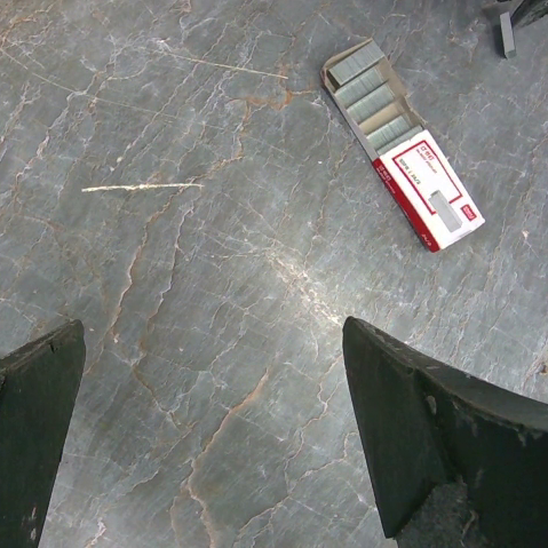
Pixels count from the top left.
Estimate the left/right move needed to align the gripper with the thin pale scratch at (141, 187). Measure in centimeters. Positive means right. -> -4.2
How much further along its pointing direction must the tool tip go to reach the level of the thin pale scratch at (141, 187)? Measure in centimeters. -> 12.7
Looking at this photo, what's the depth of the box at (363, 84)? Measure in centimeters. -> 28.8
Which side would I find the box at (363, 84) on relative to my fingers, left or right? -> right
